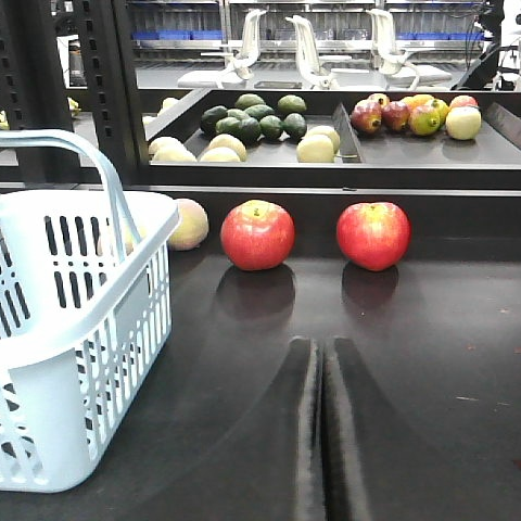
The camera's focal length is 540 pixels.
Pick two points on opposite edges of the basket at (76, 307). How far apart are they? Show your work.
Physical span ≈ 25.4 cm
Edges: (76, 136), (76, 483)
Span in pixels = 483 - 136 = 347 px
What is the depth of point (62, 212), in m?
0.57
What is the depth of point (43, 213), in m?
0.56
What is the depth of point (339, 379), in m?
0.10
